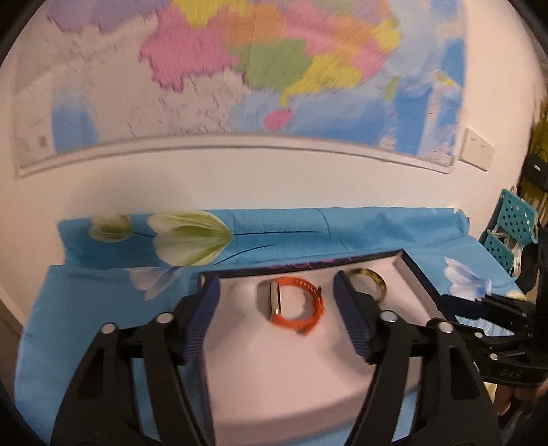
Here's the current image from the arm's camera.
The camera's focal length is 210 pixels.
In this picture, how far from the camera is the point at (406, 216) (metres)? 0.375 metres
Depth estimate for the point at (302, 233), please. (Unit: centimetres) 32.2 centimetres
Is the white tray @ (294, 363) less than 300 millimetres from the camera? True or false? True
